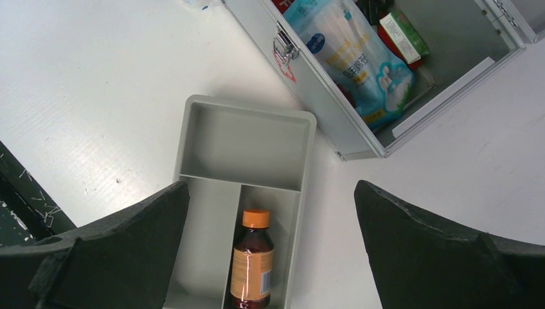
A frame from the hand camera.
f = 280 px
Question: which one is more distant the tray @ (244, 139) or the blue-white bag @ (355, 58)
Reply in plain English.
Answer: The tray.

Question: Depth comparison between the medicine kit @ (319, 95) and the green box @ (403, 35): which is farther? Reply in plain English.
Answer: It would be the green box.

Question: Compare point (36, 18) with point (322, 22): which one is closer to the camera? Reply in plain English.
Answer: Going with point (322, 22).

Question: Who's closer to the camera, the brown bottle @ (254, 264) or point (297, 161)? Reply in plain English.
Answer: It looks like the brown bottle @ (254, 264) is nearer.

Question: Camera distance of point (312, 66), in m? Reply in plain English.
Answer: It's about 0.228 m away.

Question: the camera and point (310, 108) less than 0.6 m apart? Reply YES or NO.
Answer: YES

